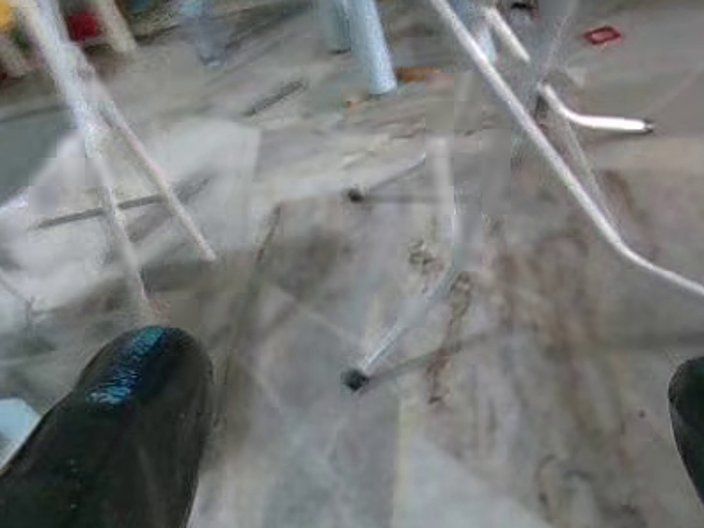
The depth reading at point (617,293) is 113.3 cm.
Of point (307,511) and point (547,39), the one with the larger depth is point (307,511).
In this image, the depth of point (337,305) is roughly 128.5 cm.
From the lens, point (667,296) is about 109.8 cm away.
